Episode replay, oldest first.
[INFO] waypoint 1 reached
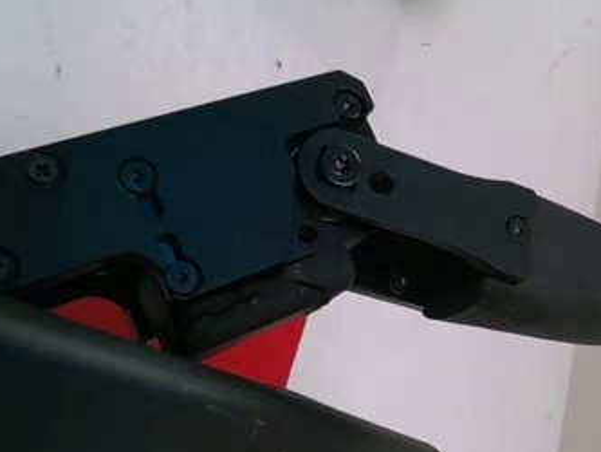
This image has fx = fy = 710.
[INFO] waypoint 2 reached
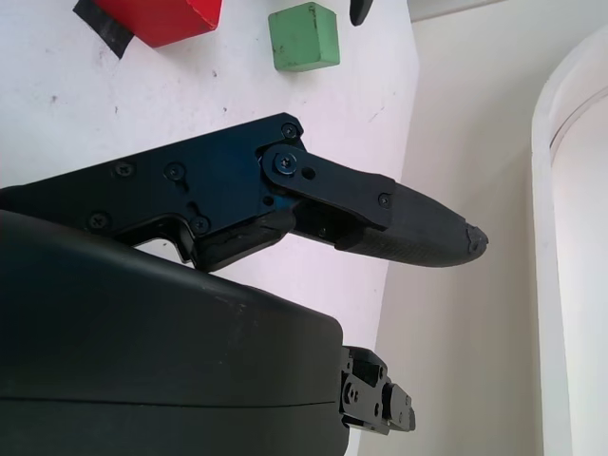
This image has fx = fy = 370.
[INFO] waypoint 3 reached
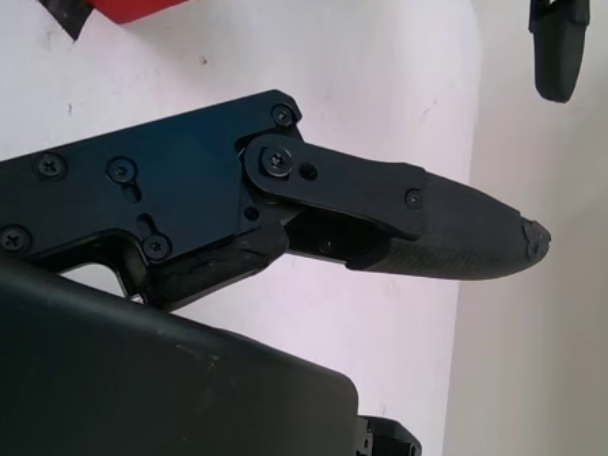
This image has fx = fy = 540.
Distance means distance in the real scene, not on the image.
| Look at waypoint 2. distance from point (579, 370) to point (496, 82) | 90.7 centimetres |
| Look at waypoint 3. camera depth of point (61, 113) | 21.0 centimetres |
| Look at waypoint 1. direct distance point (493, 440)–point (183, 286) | 43.7 centimetres |
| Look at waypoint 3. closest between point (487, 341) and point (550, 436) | point (550, 436) |
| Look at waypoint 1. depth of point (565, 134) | 62.8 centimetres |
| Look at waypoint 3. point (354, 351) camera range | 43.0 centimetres |
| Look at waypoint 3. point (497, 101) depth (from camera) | 128.0 centimetres |
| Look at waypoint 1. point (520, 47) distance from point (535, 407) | 28.0 centimetres |
